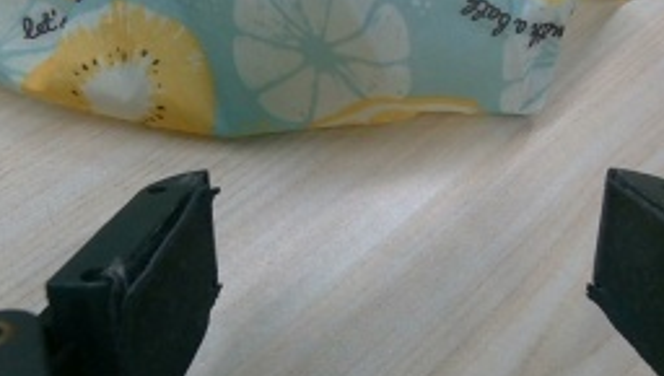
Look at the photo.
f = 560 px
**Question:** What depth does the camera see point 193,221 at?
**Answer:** about 8.5 cm

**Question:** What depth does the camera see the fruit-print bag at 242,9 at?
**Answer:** about 12.6 cm

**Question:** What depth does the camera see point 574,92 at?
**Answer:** about 15.5 cm

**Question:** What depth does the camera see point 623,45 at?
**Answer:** about 16.3 cm

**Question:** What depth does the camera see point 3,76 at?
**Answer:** about 14.1 cm

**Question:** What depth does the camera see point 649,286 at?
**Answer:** about 8.1 cm

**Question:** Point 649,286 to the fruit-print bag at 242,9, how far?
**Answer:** about 9.7 cm

